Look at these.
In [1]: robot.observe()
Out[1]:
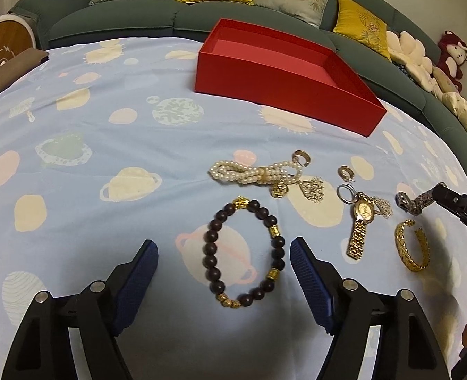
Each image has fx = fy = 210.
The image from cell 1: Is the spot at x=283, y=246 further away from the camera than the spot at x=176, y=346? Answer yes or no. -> Yes
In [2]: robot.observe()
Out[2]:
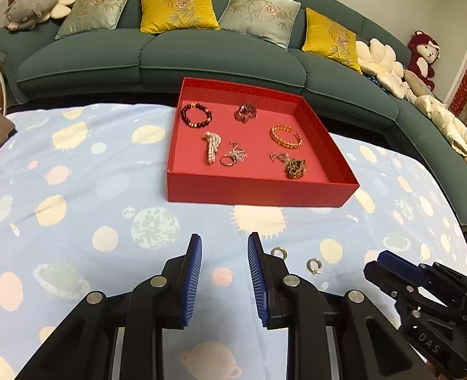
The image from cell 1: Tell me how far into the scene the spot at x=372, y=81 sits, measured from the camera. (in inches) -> Approx. 30.2 inches
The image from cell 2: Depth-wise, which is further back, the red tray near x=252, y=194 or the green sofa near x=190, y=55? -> The green sofa
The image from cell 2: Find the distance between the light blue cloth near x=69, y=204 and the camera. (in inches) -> Approx. 7.8 inches
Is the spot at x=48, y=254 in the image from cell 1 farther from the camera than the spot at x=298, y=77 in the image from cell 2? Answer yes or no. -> No
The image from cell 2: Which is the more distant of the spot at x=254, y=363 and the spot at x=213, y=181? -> The spot at x=213, y=181
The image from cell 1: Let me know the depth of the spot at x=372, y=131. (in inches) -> Approx. 9.6 inches
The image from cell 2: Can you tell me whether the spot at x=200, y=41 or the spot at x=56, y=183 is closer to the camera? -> The spot at x=56, y=183
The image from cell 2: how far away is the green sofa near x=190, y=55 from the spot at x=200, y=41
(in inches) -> Approx. 5.0 inches
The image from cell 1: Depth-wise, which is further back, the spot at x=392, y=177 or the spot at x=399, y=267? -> The spot at x=392, y=177
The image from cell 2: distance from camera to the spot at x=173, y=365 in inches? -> Approx. 5.2 inches
